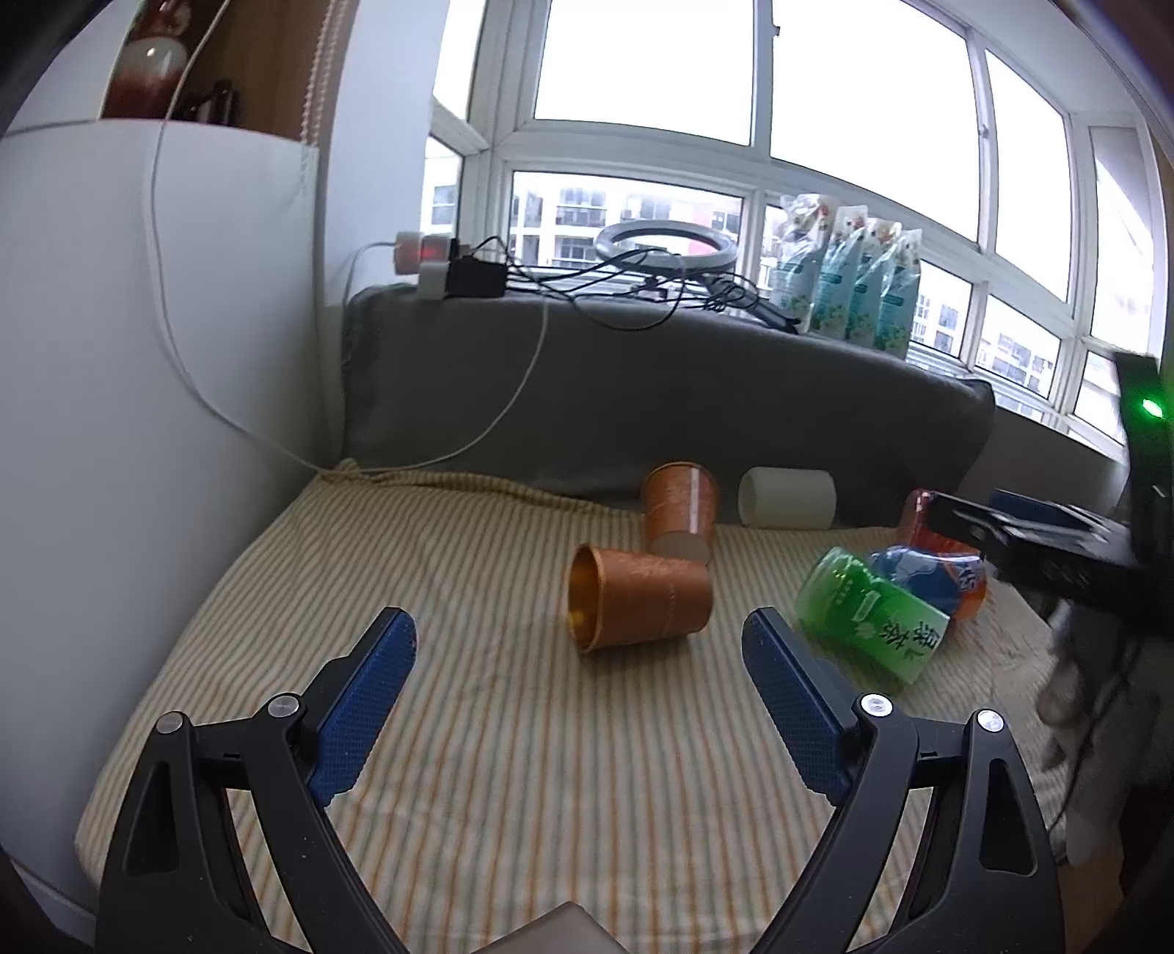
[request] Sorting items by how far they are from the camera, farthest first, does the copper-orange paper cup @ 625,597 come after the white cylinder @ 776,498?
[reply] yes
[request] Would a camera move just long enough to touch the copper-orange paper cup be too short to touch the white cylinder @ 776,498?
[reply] yes
